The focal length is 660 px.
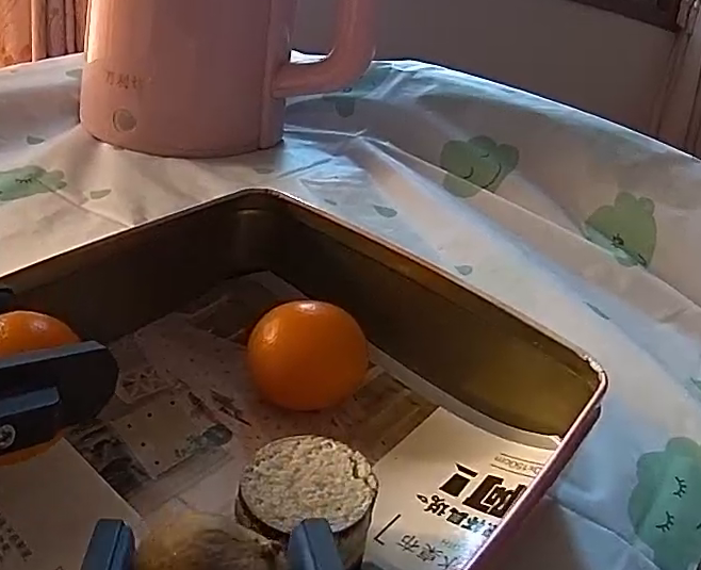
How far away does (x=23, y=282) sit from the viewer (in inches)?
7.01

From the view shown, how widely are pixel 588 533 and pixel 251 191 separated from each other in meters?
0.170

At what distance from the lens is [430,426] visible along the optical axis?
8.52 inches

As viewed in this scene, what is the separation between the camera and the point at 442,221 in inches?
13.68

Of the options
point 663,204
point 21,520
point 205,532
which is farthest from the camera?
point 663,204

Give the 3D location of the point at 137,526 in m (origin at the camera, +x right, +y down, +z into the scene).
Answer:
(-0.056, 0.065, 0.160)

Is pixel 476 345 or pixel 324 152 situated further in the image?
pixel 324 152

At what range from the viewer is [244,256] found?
0.261 m

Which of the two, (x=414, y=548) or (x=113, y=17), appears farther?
(x=113, y=17)

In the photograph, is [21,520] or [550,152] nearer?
[21,520]

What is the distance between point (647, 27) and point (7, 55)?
74.29 inches

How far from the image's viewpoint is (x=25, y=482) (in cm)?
16.3

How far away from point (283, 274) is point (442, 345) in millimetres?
74

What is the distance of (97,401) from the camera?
0.439ft

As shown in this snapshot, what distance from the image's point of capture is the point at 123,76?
1.209ft

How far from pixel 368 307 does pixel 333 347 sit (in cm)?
4.3

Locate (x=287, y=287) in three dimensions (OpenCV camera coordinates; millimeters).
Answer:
(-25, 1, 262)

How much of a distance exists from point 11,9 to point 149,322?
0.823 meters

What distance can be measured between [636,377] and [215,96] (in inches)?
10.96

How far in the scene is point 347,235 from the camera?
0.236 m

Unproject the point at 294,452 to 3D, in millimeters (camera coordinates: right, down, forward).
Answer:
(-13, 41, 156)

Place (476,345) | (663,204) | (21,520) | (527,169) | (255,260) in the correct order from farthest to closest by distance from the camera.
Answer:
(527,169)
(663,204)
(255,260)
(476,345)
(21,520)

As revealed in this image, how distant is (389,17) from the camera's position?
1333mm
